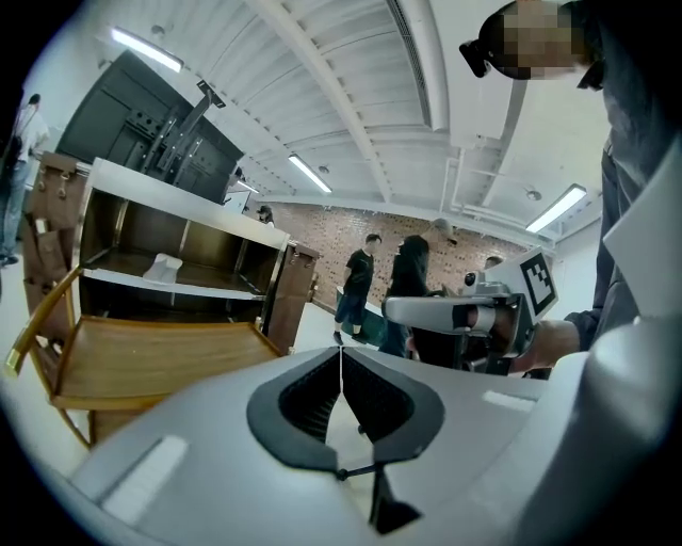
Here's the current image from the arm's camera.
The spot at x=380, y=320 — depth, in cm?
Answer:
257.4
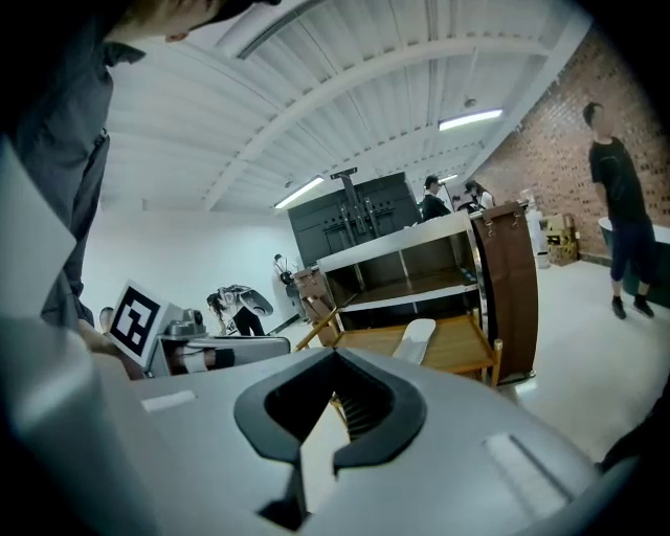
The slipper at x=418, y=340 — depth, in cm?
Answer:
50.6
